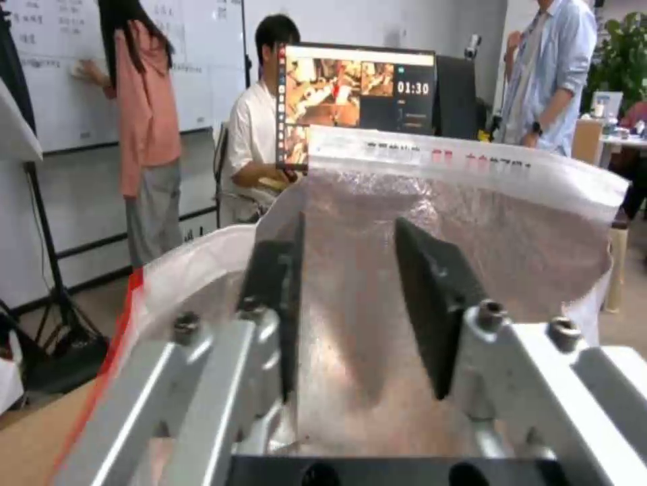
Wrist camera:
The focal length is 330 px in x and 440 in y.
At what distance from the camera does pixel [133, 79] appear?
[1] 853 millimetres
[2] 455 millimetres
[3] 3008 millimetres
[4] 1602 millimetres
[4]
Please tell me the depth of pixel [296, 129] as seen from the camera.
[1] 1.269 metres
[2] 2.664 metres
[1]
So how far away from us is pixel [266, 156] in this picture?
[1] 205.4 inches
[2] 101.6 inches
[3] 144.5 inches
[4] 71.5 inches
[4]
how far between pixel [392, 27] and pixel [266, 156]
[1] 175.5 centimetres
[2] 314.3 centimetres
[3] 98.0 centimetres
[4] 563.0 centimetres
[2]
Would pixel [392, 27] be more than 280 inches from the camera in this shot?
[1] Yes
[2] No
[2]
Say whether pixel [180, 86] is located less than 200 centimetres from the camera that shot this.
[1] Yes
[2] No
[2]
